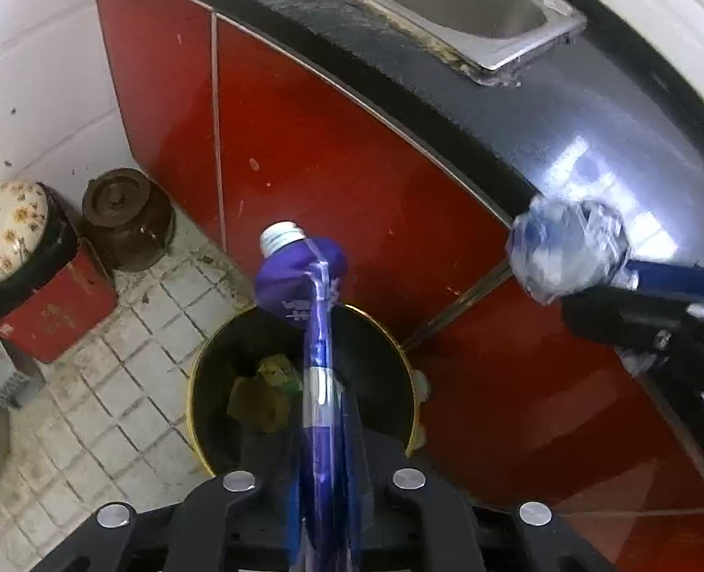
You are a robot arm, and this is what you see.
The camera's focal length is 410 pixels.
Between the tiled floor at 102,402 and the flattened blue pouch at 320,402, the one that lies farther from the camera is the tiled floor.
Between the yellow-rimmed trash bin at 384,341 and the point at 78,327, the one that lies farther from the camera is the point at 78,327.
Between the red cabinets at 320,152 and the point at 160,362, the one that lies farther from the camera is the point at 160,362.
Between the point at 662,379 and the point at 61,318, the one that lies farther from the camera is the point at 61,318.
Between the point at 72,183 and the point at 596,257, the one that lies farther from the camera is the point at 72,183.
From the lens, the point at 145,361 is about 82.6 cm away.
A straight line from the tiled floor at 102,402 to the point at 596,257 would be 94.9 cm long.
